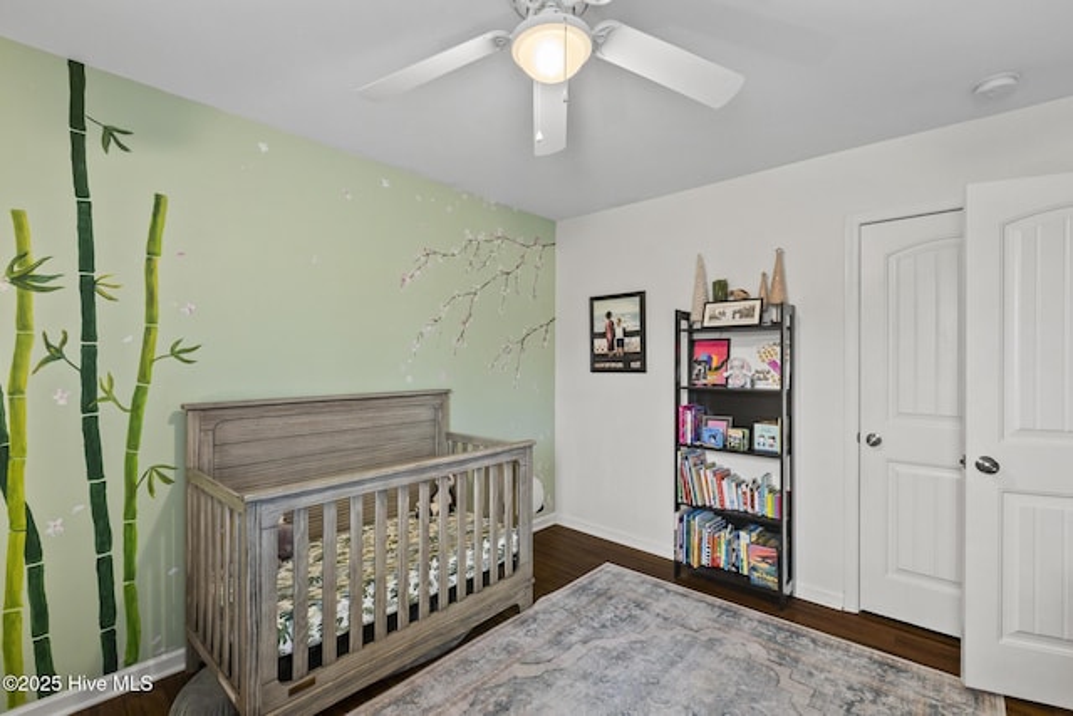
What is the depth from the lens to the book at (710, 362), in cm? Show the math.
Edges: (710, 338), (710, 386)
Physical span parallel to the image plane ≈ 28.0 cm
Span in the image = 386 - 338 = 48 px
Focal length ≈ 500 px
Depth = focal length · physical span / span in the image = 500 · 28.0 / 48 = 291.7 cm
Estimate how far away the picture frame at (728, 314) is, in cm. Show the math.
Edges: (702, 314), (762, 311)
Physical span parallel to the image plane ≈ 33.0 cm
Span in the image = √((762 - 702)² + (314 - 311)²) = 60 px
Depth = focal length · physical span / span in the image = 500 · 33.0 / 60 = 275.0 cm
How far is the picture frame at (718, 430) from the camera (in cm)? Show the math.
Edges: (716, 415), (717, 448)
Physical span parallel to the image plane ≈ 18.8 cm
Span in the image = √((717 - 716)² + (448 - 415)²) = 33 px
Depth = focal length · physical span / span in the image = 500 · 18.8 / 33 = 284.8 cm
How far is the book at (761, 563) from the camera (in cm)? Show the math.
Edges: (764, 537), (764, 588)
Physical span parallel to the image plane ≈ 26.9 cm
Span in the image = 588 - 537 = 51 px
Depth = focal length · physical span / span in the image = 500 · 26.9 / 51 = 263.7 cm
